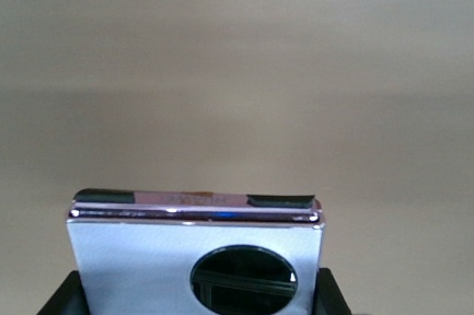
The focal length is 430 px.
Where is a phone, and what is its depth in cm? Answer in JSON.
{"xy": [199, 278], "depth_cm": 12.7}
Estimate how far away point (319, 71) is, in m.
0.290
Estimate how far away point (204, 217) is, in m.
0.119
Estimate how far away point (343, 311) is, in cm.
12.1
